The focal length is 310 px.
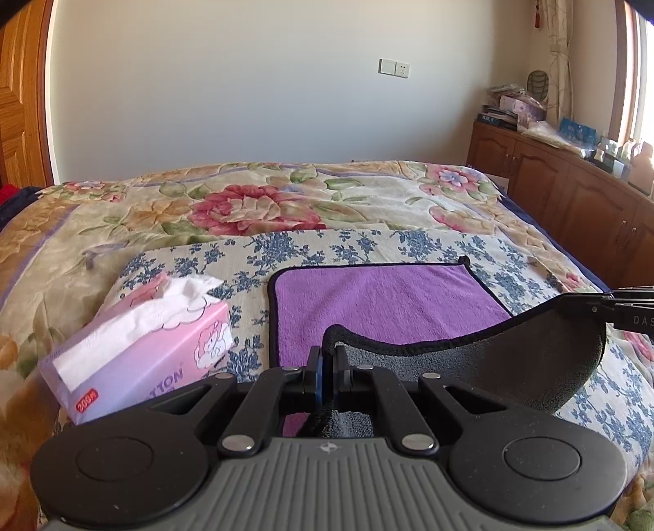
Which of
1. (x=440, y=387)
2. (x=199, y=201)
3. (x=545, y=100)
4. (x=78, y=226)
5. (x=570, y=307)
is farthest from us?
(x=545, y=100)

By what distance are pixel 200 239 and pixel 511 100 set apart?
178.7cm

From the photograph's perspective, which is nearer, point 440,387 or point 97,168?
point 440,387

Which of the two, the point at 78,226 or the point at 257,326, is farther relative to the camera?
the point at 78,226

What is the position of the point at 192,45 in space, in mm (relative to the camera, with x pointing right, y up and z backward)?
(-666, 1155, -1024)

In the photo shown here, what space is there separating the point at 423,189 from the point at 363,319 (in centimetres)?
61.3

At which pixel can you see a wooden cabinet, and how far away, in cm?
[573,192], 98.1 cm

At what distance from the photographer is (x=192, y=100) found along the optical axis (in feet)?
3.951

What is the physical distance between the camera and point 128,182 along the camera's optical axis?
683 millimetres

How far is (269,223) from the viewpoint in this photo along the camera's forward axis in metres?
0.528

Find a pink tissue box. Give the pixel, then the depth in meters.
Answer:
(139, 351), 0.172 meters

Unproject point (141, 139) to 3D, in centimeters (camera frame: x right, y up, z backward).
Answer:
(-98.4, 74.8, -123.4)

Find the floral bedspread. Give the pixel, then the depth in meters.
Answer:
(254, 208), 0.603 meters

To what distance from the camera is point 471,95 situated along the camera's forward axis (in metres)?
1.455

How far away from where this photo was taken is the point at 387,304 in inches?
13.35

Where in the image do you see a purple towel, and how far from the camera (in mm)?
[388,299], 347 mm

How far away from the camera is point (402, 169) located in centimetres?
86.9

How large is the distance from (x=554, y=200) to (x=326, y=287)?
1350mm

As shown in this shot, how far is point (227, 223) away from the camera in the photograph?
53.7 centimetres

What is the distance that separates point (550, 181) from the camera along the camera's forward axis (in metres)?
1.103

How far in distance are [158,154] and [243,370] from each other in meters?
1.541
